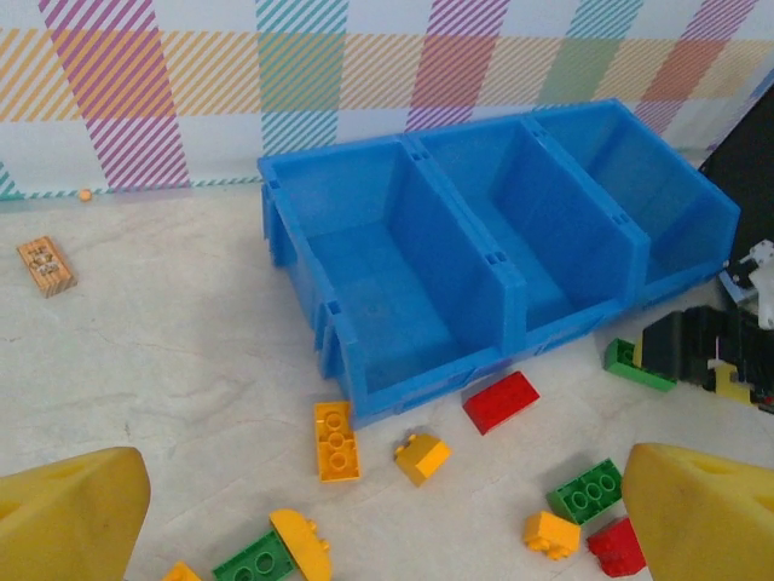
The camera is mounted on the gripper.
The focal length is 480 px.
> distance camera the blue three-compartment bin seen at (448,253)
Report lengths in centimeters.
Roughly 43.9 centimeters.
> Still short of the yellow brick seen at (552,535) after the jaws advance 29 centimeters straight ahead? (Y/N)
N.
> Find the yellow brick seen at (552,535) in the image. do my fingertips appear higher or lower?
Higher.
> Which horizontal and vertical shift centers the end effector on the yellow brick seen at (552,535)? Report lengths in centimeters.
Right by 13.0 centimeters and down by 24.9 centimeters.
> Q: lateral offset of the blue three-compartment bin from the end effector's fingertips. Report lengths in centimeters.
Right by 6.3 centimeters.
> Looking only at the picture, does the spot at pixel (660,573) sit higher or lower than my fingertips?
Lower.
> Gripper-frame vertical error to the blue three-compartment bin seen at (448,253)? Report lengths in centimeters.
Down by 8.8 centimeters.
